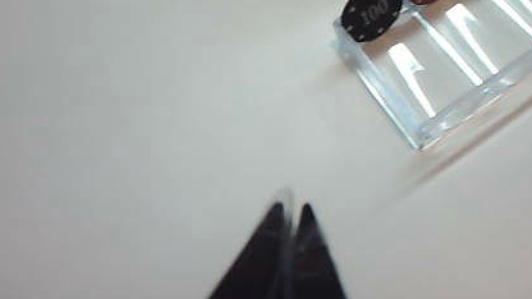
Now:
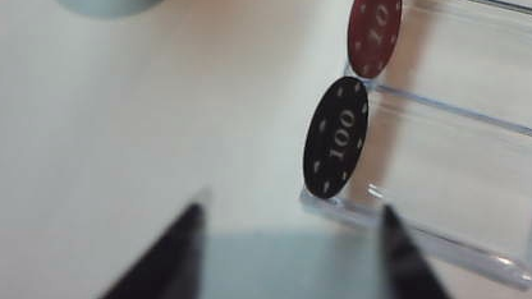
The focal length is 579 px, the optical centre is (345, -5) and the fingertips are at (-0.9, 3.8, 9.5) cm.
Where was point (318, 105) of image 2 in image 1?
out of view
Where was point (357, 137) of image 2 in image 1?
[382, 24]
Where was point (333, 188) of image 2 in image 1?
[353, 33]
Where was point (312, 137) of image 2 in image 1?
out of view
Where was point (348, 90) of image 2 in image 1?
out of view
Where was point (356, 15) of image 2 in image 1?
out of view
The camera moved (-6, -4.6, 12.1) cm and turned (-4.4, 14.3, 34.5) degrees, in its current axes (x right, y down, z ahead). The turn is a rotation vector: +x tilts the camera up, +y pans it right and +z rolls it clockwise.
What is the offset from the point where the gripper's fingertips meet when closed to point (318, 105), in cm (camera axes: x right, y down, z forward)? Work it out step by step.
In image 1: out of view, so can't triangulate
Depth by eye ~ 17.0 cm
Right of the camera = (x - centre x) * depth / focal length = (318 - 345) * 17.0 / 579 = -0.8 cm
Down from the camera = (y - centre y) * depth / focal length = (105 - (-5)) * 17.0 / 579 = 3.2 cm
From the fingertips = (right, down, depth) - fingertips = (-0.8, 3.2, 17.0) - (-0.9, 3.8, 9.5) = (0.1, -0.6, 7.5) cm
Between the fingers? no
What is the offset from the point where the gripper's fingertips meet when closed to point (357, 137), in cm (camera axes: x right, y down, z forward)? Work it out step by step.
In image 1: (382, 24)
Lens distortion: small
With the camera's turn undone = (382, 24) rotated by (4.4, -14.3, -34.5) degrees = (242, -2)
Disparity in y = -2 - 137 = -139 px
Pixels from centre = -2 - (-5) = 3 px
Depth = (focal length * move down - pixels from centre * move ahead) / disparity = (579 * (-4.6) - 3 * 12.1) / (-139) = (-2663.4 - 36.3) / (-139) = -2699.7 / (-139) = 19.4 cm
Right of the camera = (x - centre x) * depth / focal length = (357 - 345) * 19.4 / 579 = 0.4 cm
Down from the camera = (y - centre y) * depth / focal length = (137 - (-5)) * 19.4 / 579 = 4.8 cm
From the fingertips = (right, down, depth) - fingertips = (0.4, 4.8, 19.4) - (-0.9, 3.8, 9.5) = (1.3, 1.0, 9.9) cm
Between the fingers? no
